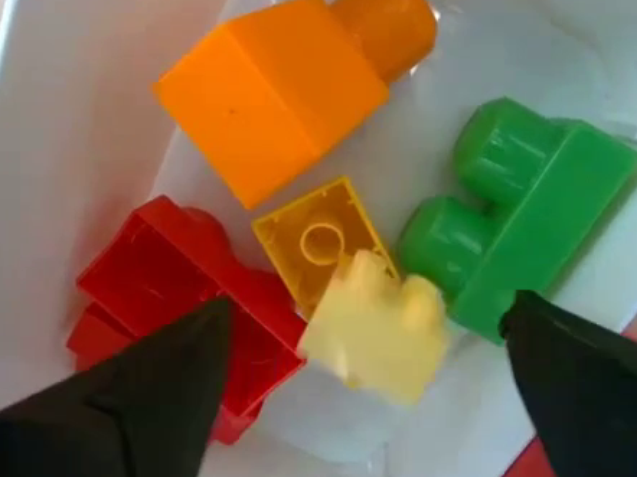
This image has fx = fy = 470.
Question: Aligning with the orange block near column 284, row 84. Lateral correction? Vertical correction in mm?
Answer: 18mm left and 51mm up

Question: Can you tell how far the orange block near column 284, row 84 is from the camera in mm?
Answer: ~88mm

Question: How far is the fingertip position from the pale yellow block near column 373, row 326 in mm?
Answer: ~5mm

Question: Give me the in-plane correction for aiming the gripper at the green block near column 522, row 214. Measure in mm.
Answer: 42mm right and 18mm up

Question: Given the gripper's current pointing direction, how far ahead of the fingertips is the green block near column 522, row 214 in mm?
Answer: ~20mm

